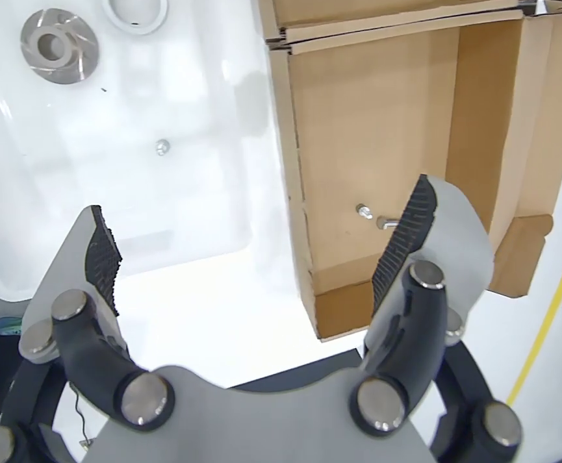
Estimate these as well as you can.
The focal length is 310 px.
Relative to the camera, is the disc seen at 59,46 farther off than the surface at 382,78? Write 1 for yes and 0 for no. 0
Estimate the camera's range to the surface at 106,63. 23.3 cm
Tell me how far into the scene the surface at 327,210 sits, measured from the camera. 37.0 cm
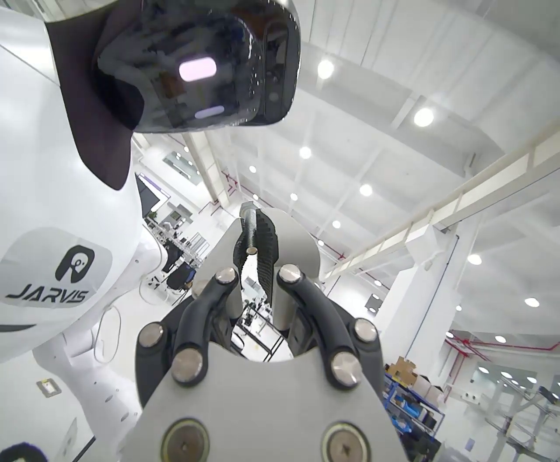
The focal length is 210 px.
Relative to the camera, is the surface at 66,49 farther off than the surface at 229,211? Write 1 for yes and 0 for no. 0
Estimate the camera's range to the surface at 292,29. 20.1 cm
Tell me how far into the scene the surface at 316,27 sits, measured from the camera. 303.0 cm
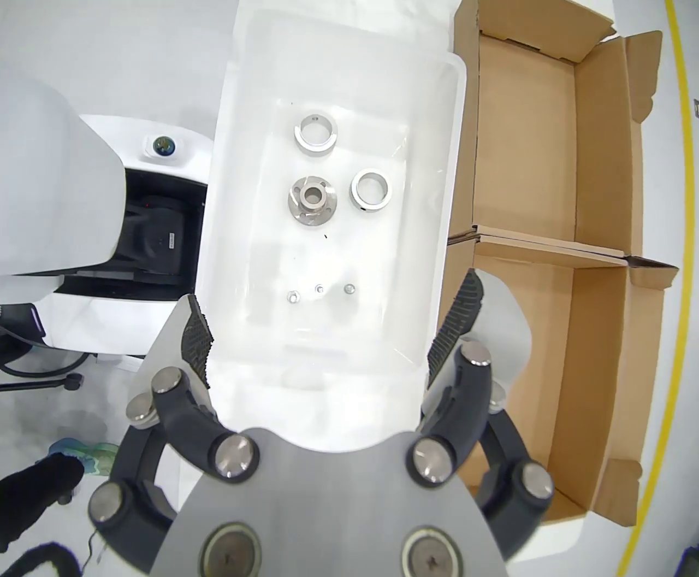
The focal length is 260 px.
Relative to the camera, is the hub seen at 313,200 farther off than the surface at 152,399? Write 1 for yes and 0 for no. 1
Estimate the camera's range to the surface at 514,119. 33.3 cm
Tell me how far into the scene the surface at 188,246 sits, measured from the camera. 75.3 cm
